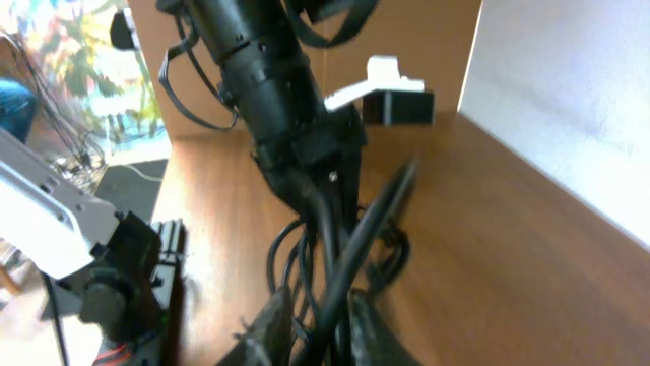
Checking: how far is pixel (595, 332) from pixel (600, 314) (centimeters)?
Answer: ~3.4 cm
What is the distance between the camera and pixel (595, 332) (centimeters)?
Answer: ~41.6 cm
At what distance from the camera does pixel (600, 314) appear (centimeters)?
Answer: ~43.6 cm
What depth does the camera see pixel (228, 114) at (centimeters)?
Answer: ~83.8 cm
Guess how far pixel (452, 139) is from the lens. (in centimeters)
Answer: ~83.3 cm
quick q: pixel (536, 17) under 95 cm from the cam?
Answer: yes
